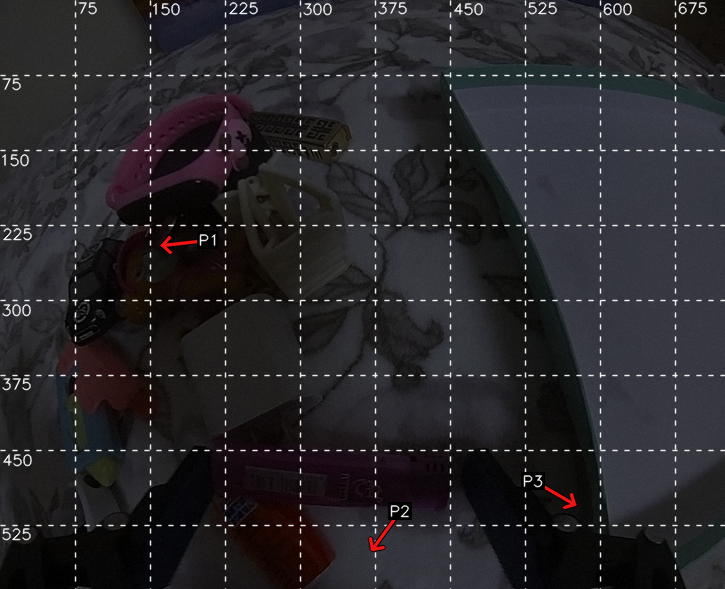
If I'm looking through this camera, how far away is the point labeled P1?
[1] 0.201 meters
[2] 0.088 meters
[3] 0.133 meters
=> 3
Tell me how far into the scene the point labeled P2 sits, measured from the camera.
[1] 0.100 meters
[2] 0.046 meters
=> 1
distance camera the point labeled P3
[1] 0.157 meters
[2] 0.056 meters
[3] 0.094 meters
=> 3
